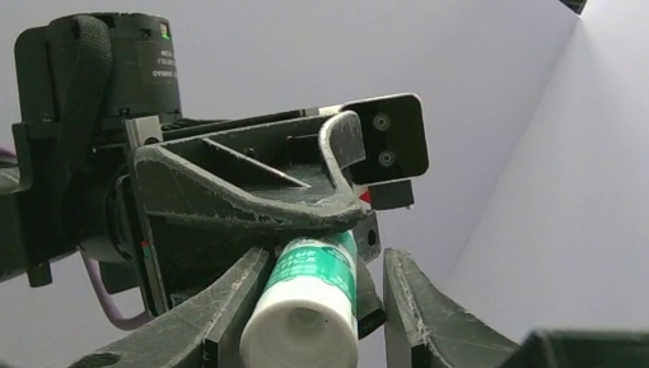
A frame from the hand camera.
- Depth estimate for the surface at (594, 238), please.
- 0.745 metres.
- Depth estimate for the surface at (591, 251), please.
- 0.745 metres.
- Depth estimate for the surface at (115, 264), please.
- 0.267 metres.
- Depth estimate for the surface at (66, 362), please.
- 0.727 metres.
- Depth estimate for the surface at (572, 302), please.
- 0.748 metres.
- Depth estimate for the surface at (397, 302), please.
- 0.102 metres.
